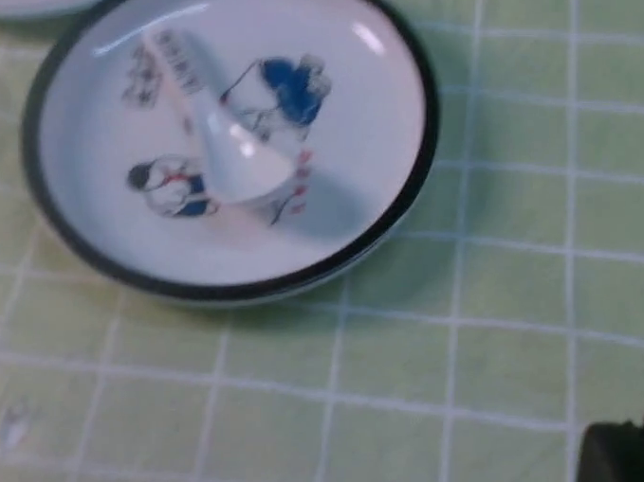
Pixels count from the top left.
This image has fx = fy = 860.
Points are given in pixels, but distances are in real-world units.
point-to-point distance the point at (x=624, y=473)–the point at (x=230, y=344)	0.27 meters
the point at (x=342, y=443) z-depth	0.33 meters
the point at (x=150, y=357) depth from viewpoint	0.35 meters
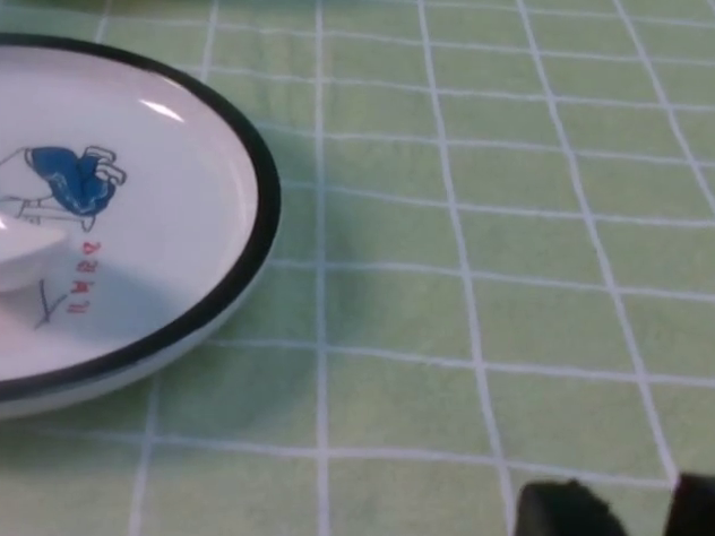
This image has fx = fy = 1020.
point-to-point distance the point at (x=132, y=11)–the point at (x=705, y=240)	0.25 meters
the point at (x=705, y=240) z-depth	0.37 meters
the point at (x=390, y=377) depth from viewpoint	0.30 meters
